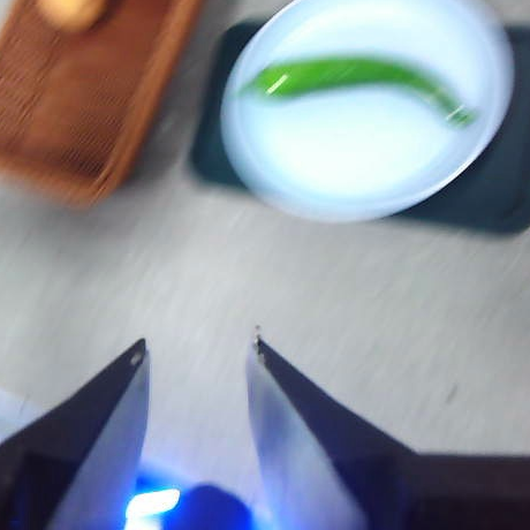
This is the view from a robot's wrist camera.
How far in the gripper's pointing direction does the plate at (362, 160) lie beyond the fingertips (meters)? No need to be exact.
around 0.29 m
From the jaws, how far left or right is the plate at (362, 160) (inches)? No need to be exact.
right by 5 in
